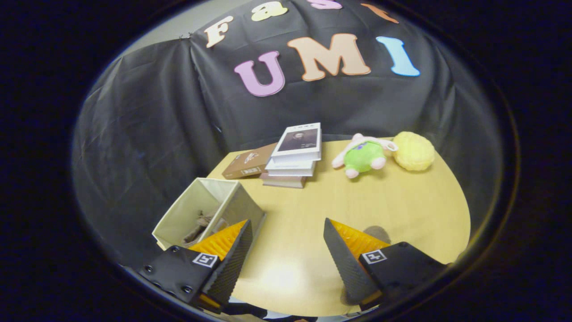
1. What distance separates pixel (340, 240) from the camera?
95 mm
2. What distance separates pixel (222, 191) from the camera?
377 mm
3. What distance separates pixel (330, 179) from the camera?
476 mm
